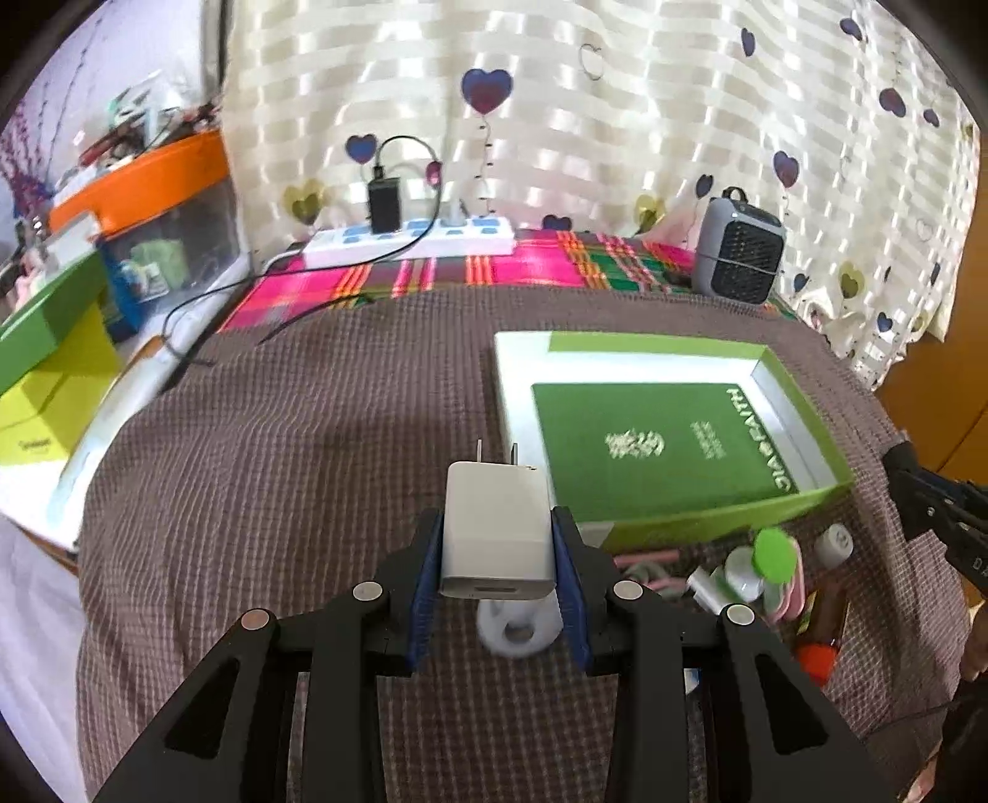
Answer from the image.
Question: Suppose the white charger and the power strip were shifted, keeping their distances from the camera, so it looked straight through both. Which would be at the back, the power strip or the white charger?
Answer: the power strip

Question: In a depth image where larger numbers mean farther from the camera, which would have the smaller value, the power strip or the white charger?
Answer: the white charger

Question: If objects were handed over in order from the top of the image to the bottom, which of the white charger or the power strip would be handed over last?
Answer: the white charger

